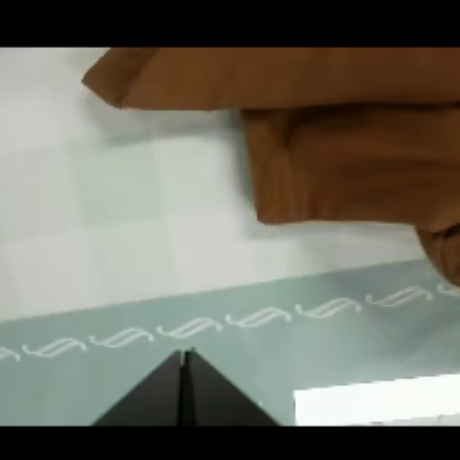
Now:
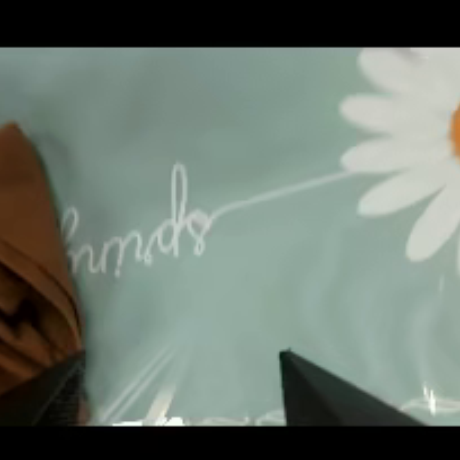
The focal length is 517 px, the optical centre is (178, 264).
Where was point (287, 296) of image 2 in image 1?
out of view
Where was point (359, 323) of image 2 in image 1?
out of view
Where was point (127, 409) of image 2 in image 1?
out of view
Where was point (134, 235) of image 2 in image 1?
out of view
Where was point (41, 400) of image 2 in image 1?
on the gripper
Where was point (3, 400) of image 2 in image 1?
on the gripper
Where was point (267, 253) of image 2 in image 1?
out of view
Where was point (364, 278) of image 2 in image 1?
out of view
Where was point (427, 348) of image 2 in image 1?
out of view
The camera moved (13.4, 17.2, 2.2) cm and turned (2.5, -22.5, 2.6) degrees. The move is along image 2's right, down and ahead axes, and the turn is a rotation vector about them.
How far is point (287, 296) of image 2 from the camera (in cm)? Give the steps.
Match in image 1: out of view, so can't triangulate
Depth ~ 25.8 cm
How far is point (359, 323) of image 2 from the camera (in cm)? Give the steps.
Match in image 1: out of view, so can't triangulate
Depth ~ 24.9 cm
